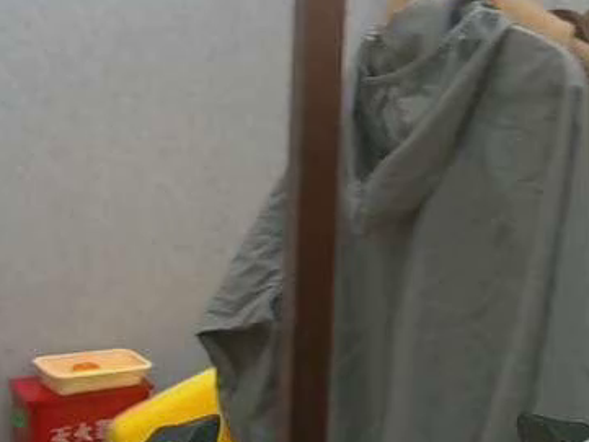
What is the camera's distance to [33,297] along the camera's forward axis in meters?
1.55

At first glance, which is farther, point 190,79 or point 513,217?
point 190,79

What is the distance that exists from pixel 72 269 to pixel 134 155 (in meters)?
0.33

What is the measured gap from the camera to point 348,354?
499 millimetres

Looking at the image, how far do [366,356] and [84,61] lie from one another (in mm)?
1365

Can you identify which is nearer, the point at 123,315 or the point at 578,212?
the point at 578,212

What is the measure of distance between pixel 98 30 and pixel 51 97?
202 millimetres

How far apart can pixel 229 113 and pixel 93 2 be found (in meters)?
0.43

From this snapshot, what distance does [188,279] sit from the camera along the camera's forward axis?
5.847ft

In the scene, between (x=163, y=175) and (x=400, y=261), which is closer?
(x=400, y=261)

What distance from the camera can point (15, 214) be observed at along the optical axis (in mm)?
1569

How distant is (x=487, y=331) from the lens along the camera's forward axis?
397 millimetres

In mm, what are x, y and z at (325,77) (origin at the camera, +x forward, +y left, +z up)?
(444, -22, 96)

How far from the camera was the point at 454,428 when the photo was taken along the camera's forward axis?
416 millimetres

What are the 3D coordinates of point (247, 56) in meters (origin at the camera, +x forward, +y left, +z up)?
(1.846, 0.128, 0.453)

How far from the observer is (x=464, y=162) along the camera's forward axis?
0.42 m

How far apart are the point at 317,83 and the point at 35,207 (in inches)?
51.93

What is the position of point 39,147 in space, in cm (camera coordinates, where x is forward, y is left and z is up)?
(159.5, 60.3, 17.1)

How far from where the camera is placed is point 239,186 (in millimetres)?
1856

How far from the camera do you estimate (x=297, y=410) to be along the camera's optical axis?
1.426ft

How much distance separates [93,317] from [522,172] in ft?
4.78
